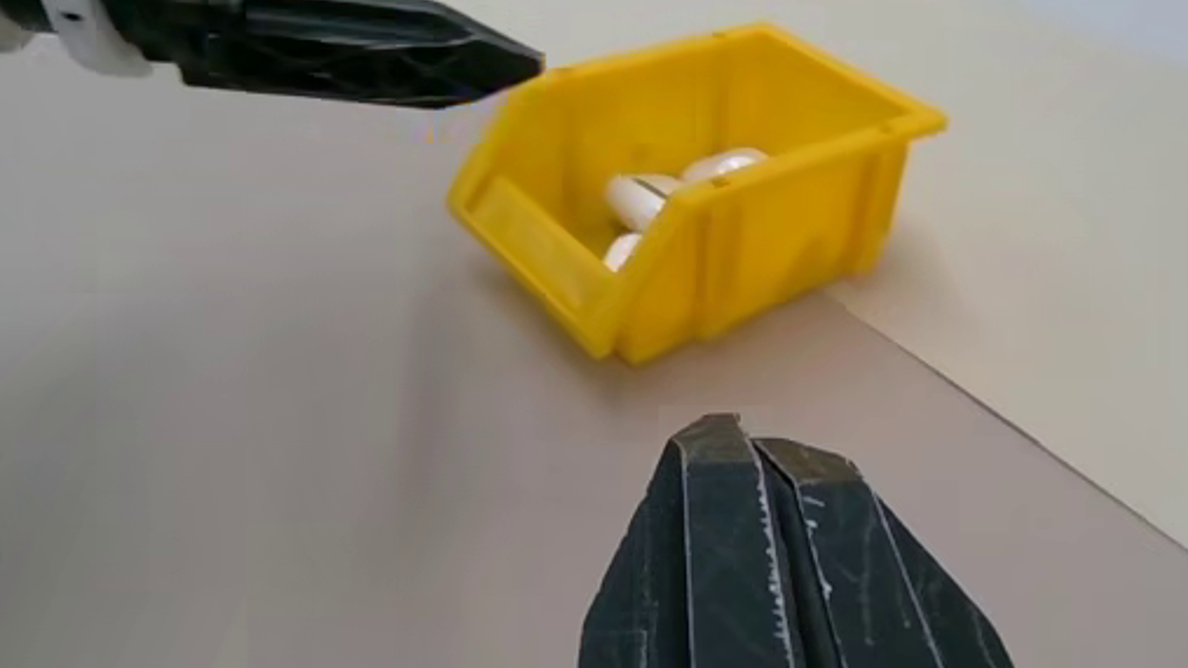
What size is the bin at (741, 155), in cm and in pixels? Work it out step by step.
Real span ≈ 17.1 cm
Opposite edges: (502, 260), (893, 90)
Span in pixels = sqrt((893 - 502)^2 + (260 - 90)^2) = 426 px
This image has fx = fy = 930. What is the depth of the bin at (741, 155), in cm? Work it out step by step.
Distance = focal length * real span / span in pixels = 930 * 17.1 / 426 = 37.3 cm
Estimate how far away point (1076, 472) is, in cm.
34.8
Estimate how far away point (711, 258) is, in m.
0.328
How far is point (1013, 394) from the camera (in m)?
0.375
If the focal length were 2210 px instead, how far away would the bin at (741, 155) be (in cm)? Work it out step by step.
Distance = focal length * real span / span in pixels = 2210 * 17.1 / 426 = 88.7 cm
